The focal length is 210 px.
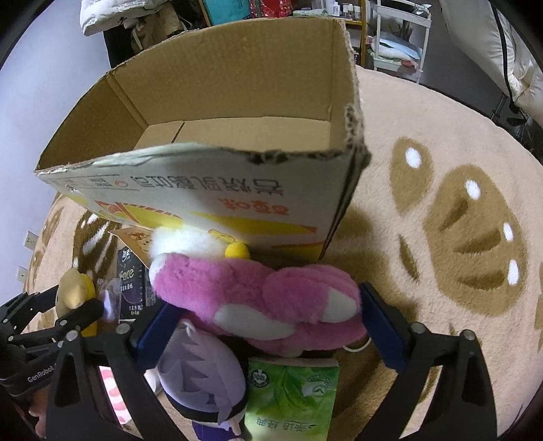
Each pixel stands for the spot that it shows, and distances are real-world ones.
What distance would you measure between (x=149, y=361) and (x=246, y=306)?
1.99 inches

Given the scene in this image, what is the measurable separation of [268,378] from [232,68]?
23.0cm

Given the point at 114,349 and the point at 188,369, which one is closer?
the point at 114,349

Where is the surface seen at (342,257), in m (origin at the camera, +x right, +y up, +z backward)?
(0.050, -0.023, -0.138)

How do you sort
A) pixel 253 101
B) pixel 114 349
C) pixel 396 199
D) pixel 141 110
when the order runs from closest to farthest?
pixel 114 349
pixel 396 199
pixel 253 101
pixel 141 110

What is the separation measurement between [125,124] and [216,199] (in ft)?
0.764

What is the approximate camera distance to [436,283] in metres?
0.117

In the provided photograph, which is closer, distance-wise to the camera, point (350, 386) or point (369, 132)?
point (350, 386)

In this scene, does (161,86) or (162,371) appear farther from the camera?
(161,86)

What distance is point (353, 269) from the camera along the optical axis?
134mm

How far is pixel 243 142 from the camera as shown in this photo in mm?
188

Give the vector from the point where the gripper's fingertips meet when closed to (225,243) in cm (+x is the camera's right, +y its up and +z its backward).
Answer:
(-2.9, 2.6, 0.4)

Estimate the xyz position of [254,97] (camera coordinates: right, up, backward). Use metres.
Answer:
(-0.015, 0.122, -0.173)

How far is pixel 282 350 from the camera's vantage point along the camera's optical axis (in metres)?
0.105

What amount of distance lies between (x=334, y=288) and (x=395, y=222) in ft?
0.302

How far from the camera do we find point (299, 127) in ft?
0.605

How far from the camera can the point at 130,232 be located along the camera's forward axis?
0.147 m

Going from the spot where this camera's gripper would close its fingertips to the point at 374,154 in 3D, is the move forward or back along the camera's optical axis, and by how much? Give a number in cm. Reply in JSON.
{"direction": "forward", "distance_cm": 4.0}

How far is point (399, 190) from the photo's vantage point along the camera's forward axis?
15.0 centimetres

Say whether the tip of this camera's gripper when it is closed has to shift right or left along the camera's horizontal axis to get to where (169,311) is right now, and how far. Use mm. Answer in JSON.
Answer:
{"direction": "left", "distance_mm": 49}

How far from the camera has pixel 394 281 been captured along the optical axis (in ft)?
0.411

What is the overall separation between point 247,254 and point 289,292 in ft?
0.134

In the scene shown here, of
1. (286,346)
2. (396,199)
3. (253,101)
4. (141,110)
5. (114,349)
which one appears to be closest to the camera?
(114,349)

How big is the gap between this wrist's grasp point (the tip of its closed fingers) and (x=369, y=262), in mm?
69

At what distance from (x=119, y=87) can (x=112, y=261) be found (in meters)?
0.202

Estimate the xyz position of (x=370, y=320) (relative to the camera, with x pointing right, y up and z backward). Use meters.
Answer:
(0.048, -0.046, -0.085)

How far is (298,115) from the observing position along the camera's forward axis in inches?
7.33
